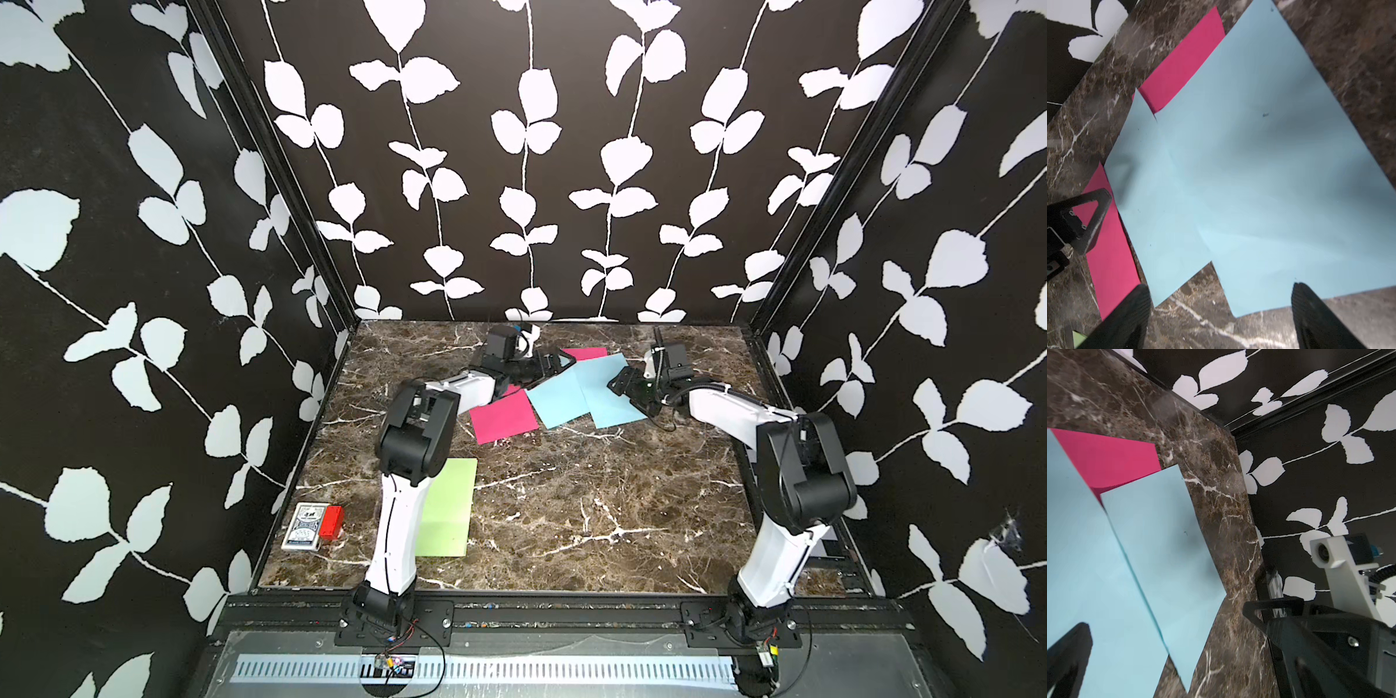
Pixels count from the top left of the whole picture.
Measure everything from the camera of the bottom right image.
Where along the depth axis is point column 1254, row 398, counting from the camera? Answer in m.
0.493
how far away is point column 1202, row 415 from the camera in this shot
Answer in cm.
40.3
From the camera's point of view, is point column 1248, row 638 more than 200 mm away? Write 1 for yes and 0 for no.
1
